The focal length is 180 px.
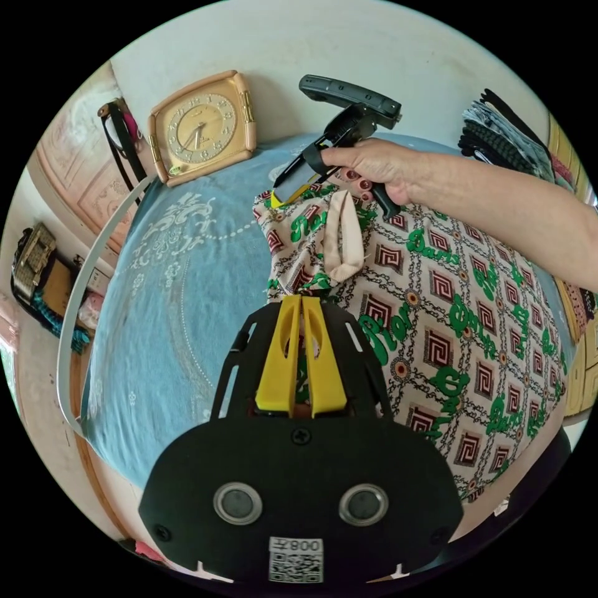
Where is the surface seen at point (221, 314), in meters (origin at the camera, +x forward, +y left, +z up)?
(0.214, 0.105, -0.016)

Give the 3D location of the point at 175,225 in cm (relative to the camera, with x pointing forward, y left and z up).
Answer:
(33.0, 30.1, 18.4)

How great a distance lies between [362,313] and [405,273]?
8.6 centimetres

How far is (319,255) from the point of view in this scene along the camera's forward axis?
21.5 centimetres

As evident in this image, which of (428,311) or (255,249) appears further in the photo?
(255,249)

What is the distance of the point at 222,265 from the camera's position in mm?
250

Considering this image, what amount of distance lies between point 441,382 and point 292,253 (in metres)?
0.240

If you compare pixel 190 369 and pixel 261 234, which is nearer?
pixel 190 369

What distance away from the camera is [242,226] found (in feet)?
0.924

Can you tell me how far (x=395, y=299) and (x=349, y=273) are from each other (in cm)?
6.5

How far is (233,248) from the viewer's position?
0.262m

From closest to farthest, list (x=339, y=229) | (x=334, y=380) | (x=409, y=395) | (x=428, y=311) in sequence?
1. (x=334, y=380)
2. (x=409, y=395)
3. (x=428, y=311)
4. (x=339, y=229)

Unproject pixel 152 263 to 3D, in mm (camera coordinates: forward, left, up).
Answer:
(288, 322, 85)

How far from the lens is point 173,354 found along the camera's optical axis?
0.198m

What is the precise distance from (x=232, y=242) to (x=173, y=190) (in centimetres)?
47.2

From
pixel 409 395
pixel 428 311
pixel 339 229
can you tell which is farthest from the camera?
pixel 339 229

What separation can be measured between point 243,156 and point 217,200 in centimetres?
21.7

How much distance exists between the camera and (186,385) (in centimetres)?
17.8

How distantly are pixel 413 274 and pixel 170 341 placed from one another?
0.352m

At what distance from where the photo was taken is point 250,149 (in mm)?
397

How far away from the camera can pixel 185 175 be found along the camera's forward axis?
1.373ft

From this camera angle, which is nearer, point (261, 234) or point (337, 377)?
point (337, 377)

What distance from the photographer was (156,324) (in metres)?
0.222
